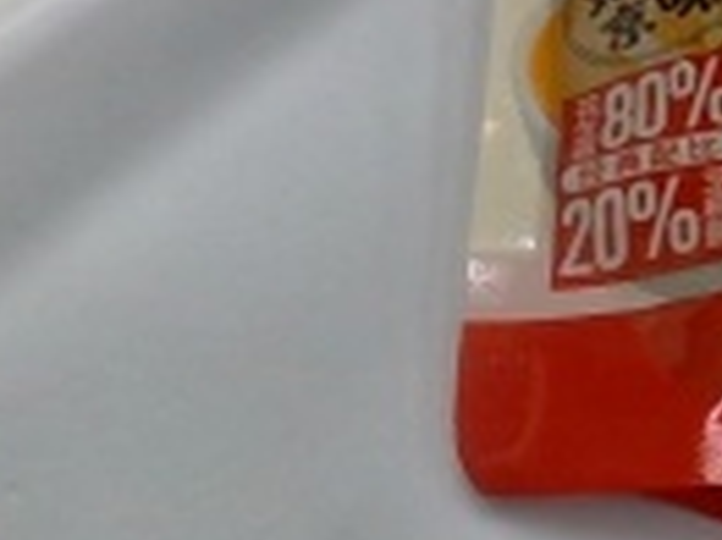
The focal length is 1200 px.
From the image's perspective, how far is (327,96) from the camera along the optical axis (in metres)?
0.169

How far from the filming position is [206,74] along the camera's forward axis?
0.174m

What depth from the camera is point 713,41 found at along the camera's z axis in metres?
0.141

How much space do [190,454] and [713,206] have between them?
0.212 feet

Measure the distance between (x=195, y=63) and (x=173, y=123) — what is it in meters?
0.012

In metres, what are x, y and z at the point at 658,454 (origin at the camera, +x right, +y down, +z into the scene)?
(0.031, 0.019, 0.119)

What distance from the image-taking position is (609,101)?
0.143 metres

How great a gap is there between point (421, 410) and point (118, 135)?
0.062 metres

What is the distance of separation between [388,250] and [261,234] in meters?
0.017

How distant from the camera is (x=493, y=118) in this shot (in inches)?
6.00

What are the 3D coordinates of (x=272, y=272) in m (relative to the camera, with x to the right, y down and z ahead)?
(-0.011, 0.001, 0.151)

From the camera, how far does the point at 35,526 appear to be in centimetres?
13.4

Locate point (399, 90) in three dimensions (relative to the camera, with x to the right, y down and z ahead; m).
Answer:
(0.006, -0.024, 0.168)

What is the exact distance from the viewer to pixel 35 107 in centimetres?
17.4

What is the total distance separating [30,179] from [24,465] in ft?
0.144

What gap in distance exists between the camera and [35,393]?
0.145m

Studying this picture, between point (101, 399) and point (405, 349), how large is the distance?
36 millimetres

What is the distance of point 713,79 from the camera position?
13.7 cm
